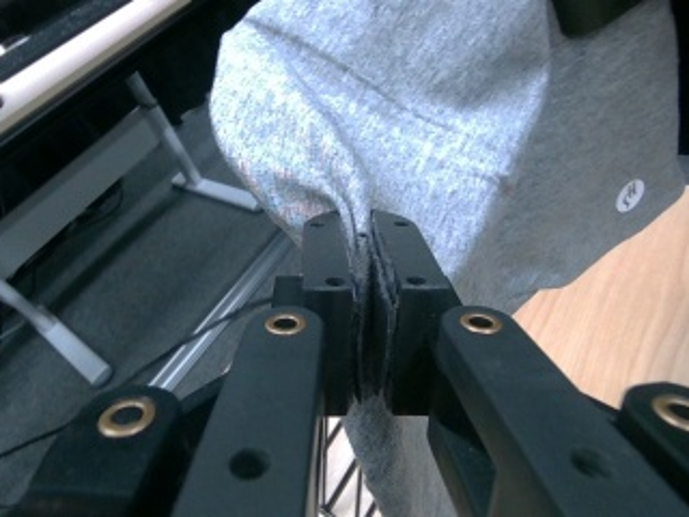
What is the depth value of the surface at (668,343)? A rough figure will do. It's roughly 41 cm from the lens.
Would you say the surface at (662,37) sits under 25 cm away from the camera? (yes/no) yes
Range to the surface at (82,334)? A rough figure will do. The surface at (82,334) sits about 148 cm away.
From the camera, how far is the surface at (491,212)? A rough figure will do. Roughly 16 cm.
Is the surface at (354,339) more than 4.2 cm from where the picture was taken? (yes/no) yes
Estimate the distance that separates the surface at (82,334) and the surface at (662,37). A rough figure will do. Close to 166 cm.
